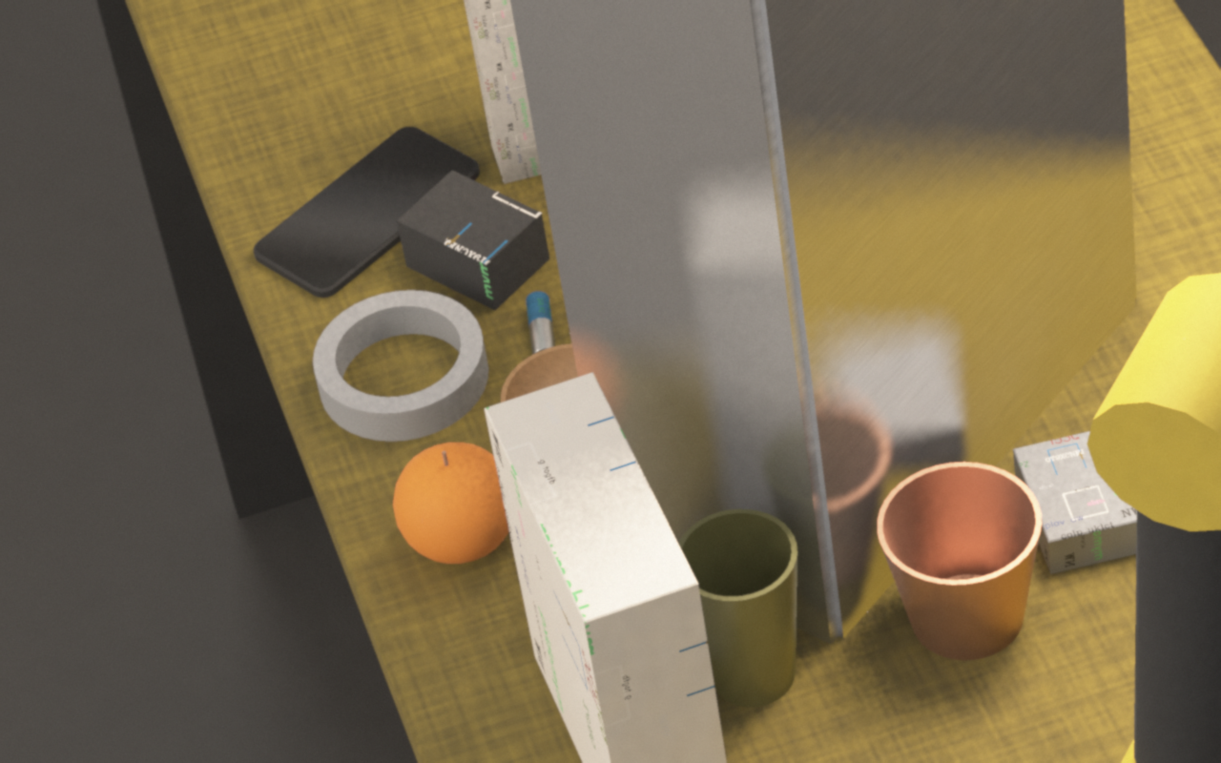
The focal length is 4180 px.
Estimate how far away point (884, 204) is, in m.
2.174
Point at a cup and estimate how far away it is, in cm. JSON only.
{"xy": [746, 602], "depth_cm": 222.6}
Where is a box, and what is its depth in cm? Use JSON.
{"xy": [473, 239], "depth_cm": 253.1}
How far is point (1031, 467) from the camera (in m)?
2.364
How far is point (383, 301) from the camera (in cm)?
252.7
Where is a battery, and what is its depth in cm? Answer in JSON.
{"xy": [540, 321], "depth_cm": 251.3}
